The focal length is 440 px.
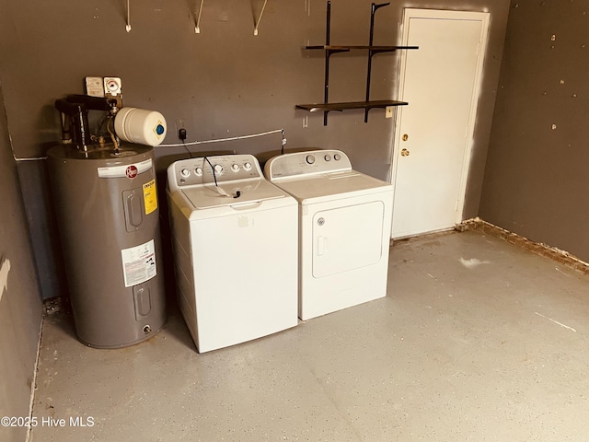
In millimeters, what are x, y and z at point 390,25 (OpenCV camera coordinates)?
(719, -1462, 3305)

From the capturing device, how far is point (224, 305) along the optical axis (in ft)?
7.97

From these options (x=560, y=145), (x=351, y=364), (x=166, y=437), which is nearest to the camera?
(x=166, y=437)

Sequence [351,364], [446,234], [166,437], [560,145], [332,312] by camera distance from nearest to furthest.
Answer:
1. [166,437]
2. [351,364]
3. [332,312]
4. [560,145]
5. [446,234]

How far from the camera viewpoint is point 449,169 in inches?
157

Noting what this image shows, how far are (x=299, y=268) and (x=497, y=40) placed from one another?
2.72 metres

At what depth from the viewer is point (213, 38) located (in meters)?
2.79

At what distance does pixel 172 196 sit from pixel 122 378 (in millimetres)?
1015

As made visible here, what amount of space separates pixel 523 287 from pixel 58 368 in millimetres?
3036

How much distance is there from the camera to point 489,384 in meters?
2.24

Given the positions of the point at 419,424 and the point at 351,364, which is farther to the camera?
the point at 351,364

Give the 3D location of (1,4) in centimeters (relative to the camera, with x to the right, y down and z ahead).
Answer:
(-152, -113, 230)

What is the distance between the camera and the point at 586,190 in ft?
10.8

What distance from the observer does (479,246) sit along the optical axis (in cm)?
389

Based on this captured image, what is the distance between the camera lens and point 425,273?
134 inches

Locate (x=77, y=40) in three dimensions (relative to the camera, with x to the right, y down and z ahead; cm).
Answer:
(-122, -102, 250)

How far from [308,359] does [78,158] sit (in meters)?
1.58

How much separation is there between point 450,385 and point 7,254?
2190mm

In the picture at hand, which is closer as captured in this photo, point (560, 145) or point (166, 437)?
point (166, 437)

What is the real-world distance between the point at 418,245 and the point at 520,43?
6.09 feet

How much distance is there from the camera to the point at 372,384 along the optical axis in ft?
7.37

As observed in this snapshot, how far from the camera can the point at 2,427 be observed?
58.9 inches

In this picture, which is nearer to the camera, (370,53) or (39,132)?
(39,132)
